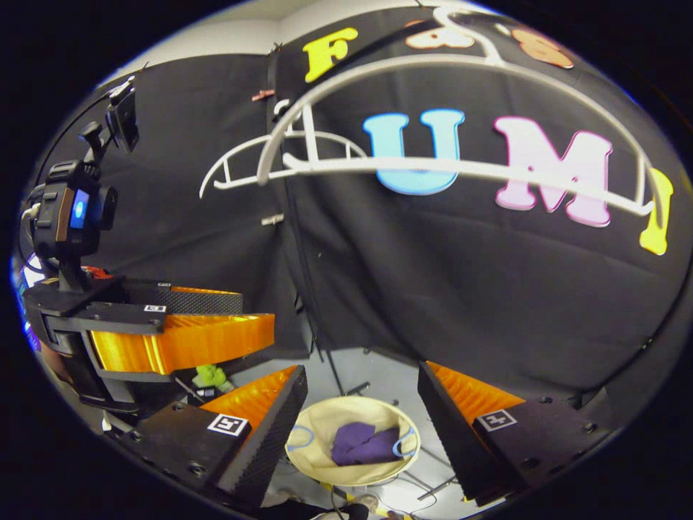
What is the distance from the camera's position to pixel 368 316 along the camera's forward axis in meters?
0.973

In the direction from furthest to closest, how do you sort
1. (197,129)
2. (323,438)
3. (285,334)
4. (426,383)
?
(285,334) → (197,129) → (323,438) → (426,383)

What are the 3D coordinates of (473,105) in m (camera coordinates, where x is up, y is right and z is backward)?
(0.453, 0.317, -0.392)

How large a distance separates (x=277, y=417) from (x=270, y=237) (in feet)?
2.928

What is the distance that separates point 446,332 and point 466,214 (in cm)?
48.4

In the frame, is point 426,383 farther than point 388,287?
No

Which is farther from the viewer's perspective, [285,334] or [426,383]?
[285,334]

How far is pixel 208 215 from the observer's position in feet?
2.221

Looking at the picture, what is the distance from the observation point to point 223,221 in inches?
28.82

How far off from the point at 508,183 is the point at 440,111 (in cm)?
27.8

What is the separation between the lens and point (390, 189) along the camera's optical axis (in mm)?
657

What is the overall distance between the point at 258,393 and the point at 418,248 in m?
0.661

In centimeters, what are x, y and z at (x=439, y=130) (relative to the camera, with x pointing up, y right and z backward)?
(39.3, 24.0, -48.5)

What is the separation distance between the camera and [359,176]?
70.9cm

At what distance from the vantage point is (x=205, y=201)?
0.653m

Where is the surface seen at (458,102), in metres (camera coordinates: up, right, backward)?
(0.468, 0.283, -0.411)

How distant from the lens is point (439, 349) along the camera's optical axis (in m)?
0.800

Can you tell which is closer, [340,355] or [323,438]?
[323,438]

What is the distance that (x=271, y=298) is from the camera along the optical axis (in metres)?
1.045

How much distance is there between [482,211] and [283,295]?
0.905 m

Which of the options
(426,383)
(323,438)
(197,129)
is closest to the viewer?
(426,383)

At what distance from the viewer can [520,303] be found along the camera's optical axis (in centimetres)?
53.3

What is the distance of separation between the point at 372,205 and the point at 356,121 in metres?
0.320
